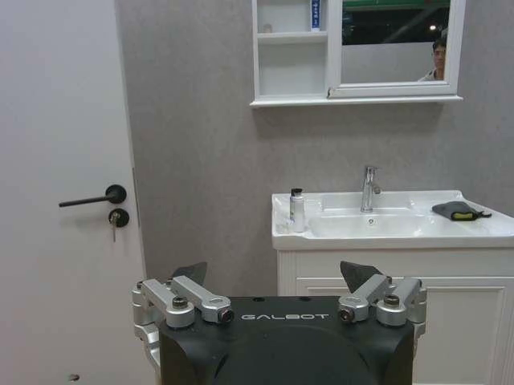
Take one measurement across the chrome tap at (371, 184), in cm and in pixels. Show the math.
Physical size ≈ 18.7 cm
Endpoints: (370, 211), (373, 166)
Size in pixels = √((373 - 370)² + (211 - 166)²) = 45 px
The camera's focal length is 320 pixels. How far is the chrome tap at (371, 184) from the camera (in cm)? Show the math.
Depth = focal length × physical size / size in pixels = 320 × 18.7 / 45 = 133.0 cm
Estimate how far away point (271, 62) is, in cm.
122.2
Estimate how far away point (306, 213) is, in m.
1.261
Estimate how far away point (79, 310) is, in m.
0.929
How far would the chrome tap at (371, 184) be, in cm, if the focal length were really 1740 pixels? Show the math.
Depth = focal length × physical size / size in pixels = 1740 × 18.7 / 45 = 723.1 cm
